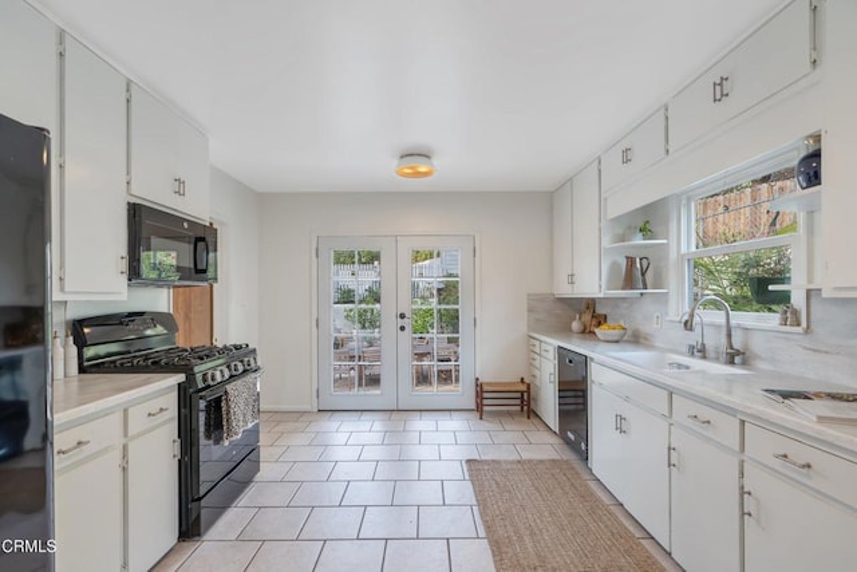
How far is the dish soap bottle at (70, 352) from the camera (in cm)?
213.1
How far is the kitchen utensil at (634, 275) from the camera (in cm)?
346.9
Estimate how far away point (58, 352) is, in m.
2.051
